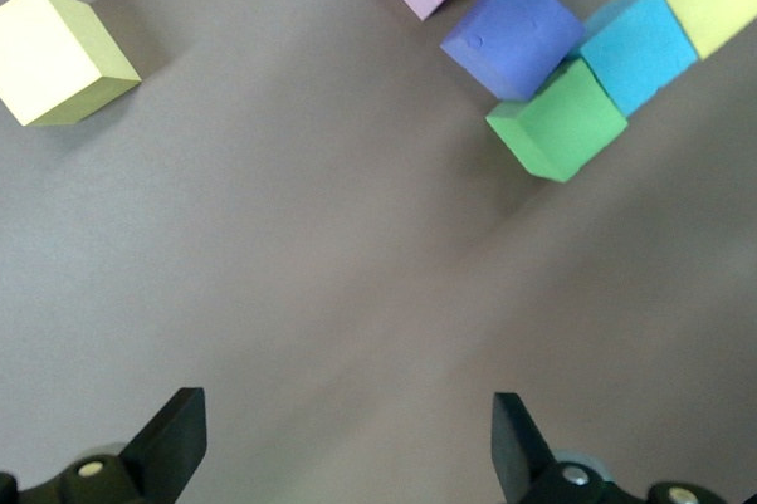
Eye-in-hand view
Which has fewer pixel columns between it and the image's right edge: the loose yellow block at 49,52 or the green block at 558,122? The green block
Tap the green block at 558,122 on its left side, camera view. Does the green block at 558,122 end up farther or closer, relative to the loose yellow block at 49,52? Farther
